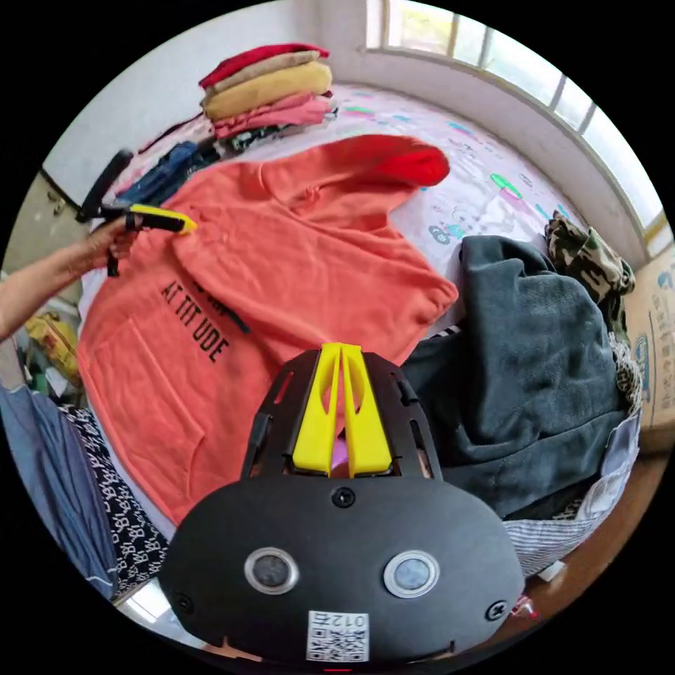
- In this picture, how far from the camera is point (325, 245)?
Options: 17.5in | 12.4in
- 12.4in
- Point (228, 202) is how far from the camera?
Options: 14.0in | 20.5in
- 14.0in
- Depth reading at point (307, 328)?
Options: 11.0in | 7.5in | 5.2in
- 11.0in
- Not the pixel distance, the real one: how far is point (194, 335) from point (222, 347)?
Options: 2.8in | 6.1in
- 2.8in
- What's the camera's distance to point (194, 335)?
Options: 41.8in | 22.2in | 11.8in
- 11.8in
- Range to point (174, 370)?
Options: 11.3in | 6.4in | 19.9in | 3.6in
- 11.3in
